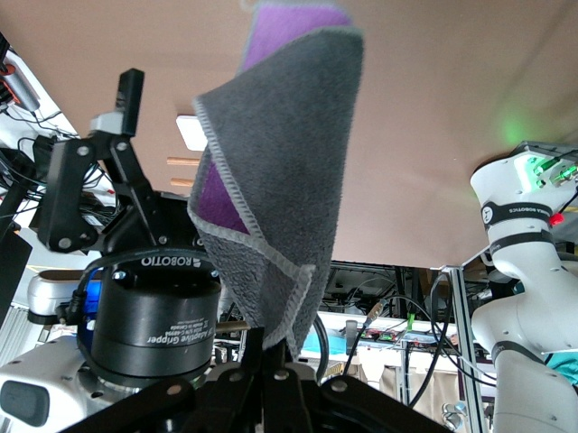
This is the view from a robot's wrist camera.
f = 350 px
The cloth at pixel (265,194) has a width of 0.069 m.
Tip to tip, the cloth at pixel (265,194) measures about 0.137 m.
